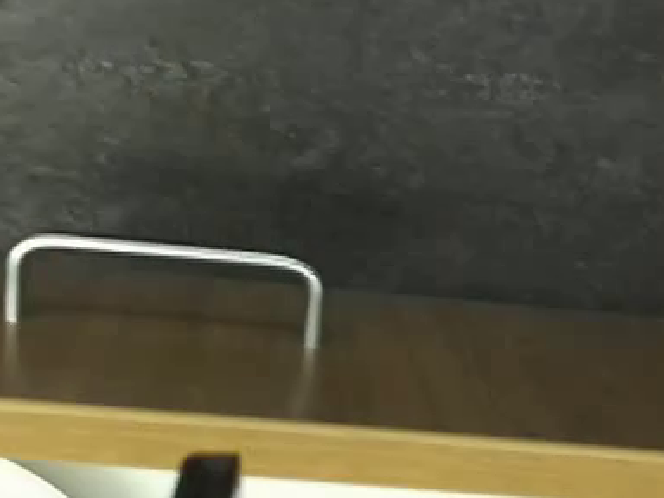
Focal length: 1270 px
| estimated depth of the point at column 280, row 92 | 119 cm |
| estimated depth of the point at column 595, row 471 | 37 cm |
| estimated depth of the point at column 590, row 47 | 119 cm |
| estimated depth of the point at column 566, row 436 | 38 cm |
